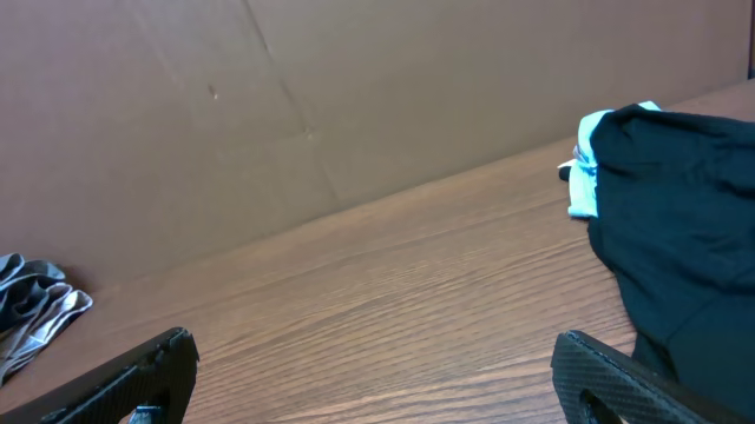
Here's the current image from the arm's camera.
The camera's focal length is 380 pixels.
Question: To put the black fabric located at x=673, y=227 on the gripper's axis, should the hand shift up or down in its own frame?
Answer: down

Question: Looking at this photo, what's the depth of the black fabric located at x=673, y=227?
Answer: 31 centimetres

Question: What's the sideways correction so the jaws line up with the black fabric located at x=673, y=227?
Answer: 24 centimetres right

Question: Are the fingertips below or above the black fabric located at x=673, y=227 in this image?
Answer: below

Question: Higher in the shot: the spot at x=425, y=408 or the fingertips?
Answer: the fingertips

